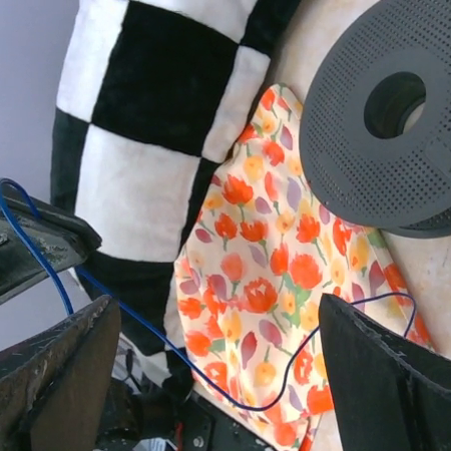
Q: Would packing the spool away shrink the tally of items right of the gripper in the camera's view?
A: Yes.
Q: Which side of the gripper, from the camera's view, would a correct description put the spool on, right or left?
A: Right.
